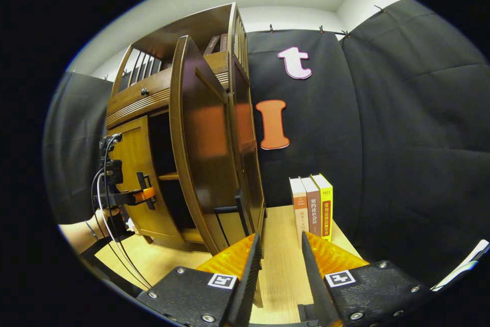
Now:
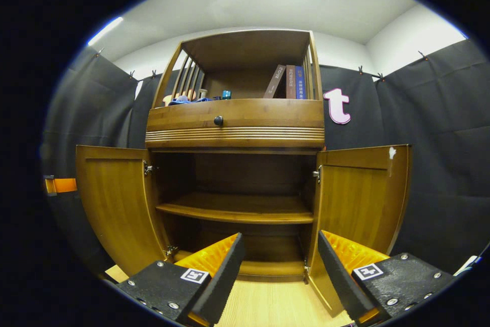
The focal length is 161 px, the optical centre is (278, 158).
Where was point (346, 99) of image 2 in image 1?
[305, 55]
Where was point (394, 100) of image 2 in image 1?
[362, 51]
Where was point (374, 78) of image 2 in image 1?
[339, 35]
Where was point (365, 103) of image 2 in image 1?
[328, 57]
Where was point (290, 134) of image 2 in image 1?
hidden
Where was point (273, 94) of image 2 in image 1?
hidden
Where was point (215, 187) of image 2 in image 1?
hidden
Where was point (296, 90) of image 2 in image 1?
hidden
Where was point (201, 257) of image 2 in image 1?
on the gripper
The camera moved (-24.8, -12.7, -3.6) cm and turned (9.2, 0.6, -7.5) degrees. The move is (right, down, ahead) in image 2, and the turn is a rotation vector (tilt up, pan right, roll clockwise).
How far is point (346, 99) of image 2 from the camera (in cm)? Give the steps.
In image 1: (305, 55)
Lens distortion: too large to triangulate
Depth ≈ 109.0 cm
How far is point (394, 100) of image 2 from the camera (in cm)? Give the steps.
In image 1: (362, 51)
Lens distortion: too large to triangulate
Depth ≈ 97.6 cm
